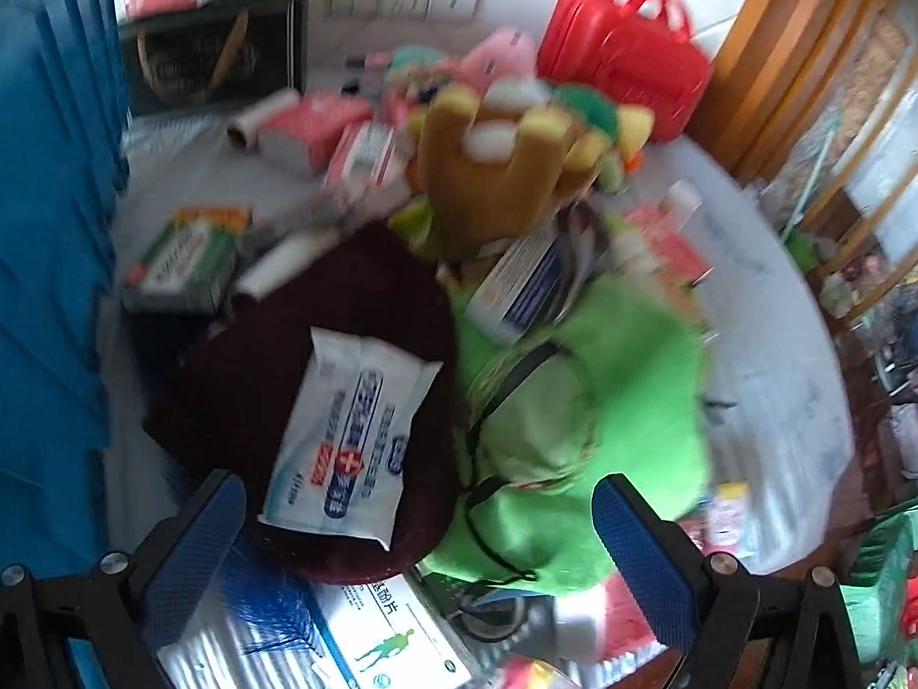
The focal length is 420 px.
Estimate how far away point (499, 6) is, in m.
0.527
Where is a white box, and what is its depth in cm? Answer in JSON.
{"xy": [395, 642], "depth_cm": 19.2}
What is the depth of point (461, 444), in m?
0.245
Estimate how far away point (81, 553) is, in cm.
14.3
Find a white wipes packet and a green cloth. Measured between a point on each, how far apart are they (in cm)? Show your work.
White wipes packet: pixel (347, 430), depth ≈ 21.1 cm
Green cloth: pixel (632, 357), depth ≈ 21.0 cm
Difference across the image ≈ 16.1 cm
Depth difference = 21.1 - 21.0 = 0.1 cm
Total distance = √(difference across the image² + depth difference²) = √(16.1² + 0.1²) = 16.1 cm
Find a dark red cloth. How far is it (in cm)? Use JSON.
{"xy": [253, 370], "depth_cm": 21.0}
